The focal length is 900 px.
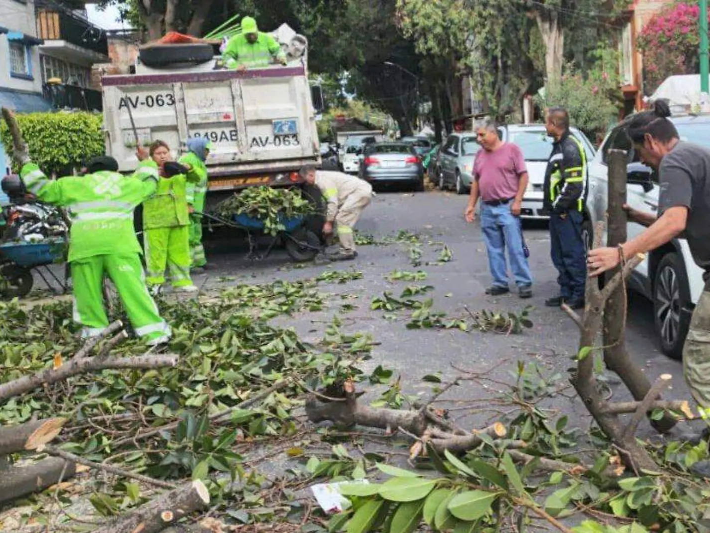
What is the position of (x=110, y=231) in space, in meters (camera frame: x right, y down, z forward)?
(-1.83, -0.26, 6.72)

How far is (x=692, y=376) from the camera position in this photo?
421 cm

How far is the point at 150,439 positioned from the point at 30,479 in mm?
836

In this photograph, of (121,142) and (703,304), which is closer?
(703,304)

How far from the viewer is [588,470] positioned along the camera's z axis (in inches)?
158

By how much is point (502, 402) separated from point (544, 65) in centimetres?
2555

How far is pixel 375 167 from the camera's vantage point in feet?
82.5

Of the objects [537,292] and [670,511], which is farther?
[537,292]

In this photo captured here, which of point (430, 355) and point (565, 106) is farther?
point (565, 106)

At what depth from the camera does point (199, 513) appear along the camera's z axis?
393 centimetres

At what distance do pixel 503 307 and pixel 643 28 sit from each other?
26.1m

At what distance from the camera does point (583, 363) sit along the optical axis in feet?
13.5

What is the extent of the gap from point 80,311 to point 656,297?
4325mm

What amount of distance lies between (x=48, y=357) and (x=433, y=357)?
2856 mm

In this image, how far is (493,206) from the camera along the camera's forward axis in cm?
880

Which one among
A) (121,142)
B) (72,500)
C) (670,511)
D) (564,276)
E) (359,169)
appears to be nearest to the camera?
(670,511)

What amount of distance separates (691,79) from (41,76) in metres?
23.7

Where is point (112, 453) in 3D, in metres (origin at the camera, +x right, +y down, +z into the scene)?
(-1.29, 0.99, 4.76)

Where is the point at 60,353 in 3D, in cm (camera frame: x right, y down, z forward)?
(-218, 64, 665)

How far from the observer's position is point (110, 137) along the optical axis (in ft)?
38.9

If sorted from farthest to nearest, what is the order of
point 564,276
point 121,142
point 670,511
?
point 121,142 → point 564,276 → point 670,511

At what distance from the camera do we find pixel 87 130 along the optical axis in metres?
24.7

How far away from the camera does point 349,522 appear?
341 centimetres
